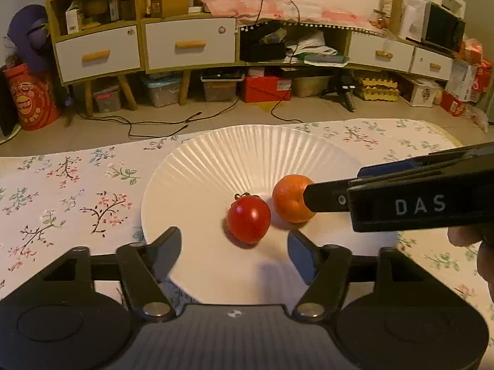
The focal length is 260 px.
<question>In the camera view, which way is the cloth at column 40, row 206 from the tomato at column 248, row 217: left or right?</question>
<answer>left</answer>
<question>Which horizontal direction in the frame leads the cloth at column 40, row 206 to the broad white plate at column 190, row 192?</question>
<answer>right</answer>
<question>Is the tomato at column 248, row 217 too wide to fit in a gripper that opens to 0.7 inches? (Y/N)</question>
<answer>Y</answer>
